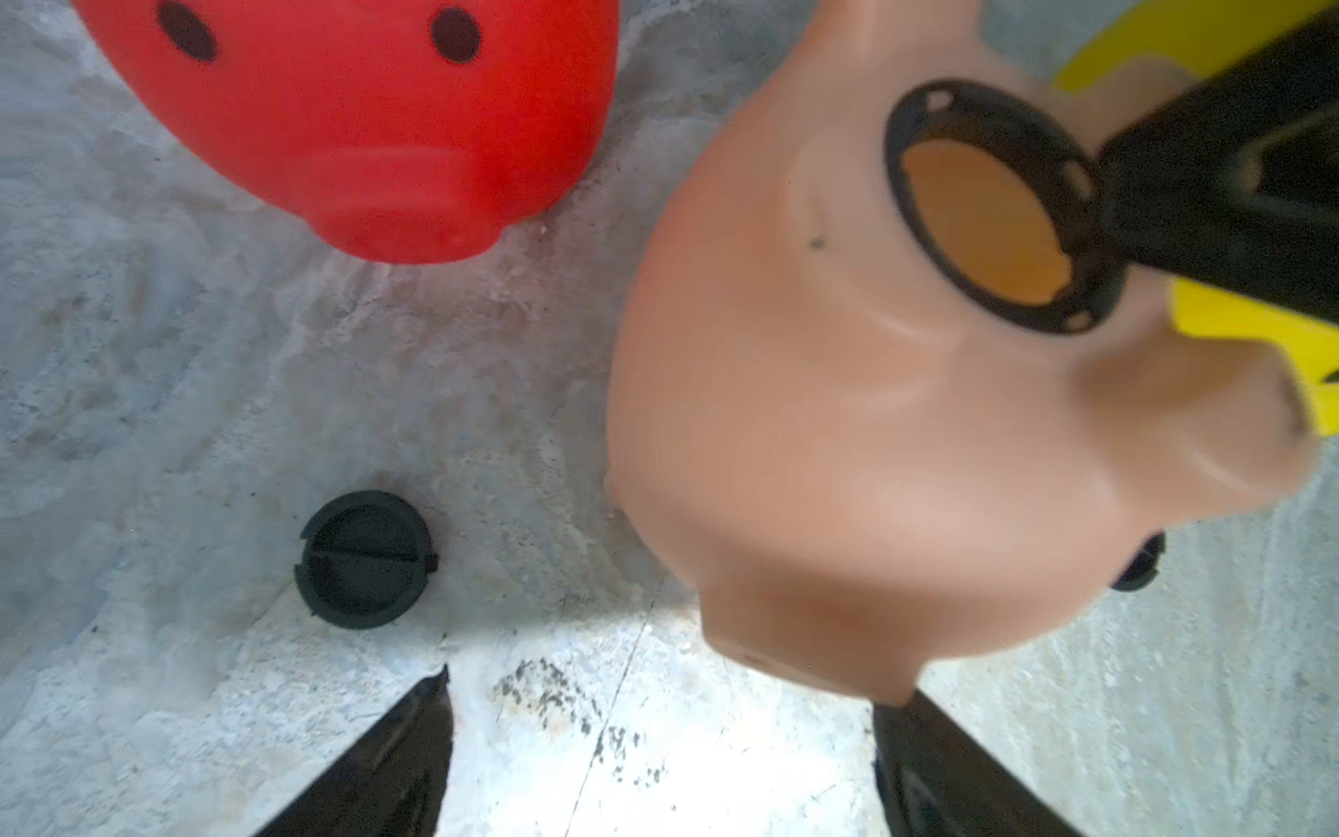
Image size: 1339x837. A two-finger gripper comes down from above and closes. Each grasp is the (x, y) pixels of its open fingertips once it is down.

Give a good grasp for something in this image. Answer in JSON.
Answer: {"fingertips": [[341, 455], [405, 659]]}

